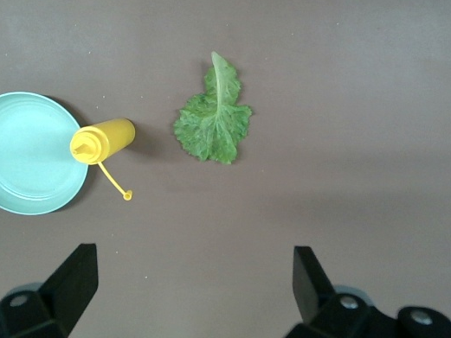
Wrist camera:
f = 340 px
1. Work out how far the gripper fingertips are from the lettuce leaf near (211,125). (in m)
0.370
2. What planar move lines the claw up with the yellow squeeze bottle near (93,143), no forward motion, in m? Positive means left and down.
+0.135, -0.020
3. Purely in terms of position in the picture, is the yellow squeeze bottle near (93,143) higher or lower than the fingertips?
higher
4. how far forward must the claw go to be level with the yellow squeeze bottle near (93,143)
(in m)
0.232
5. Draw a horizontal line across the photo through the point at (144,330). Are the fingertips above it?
yes
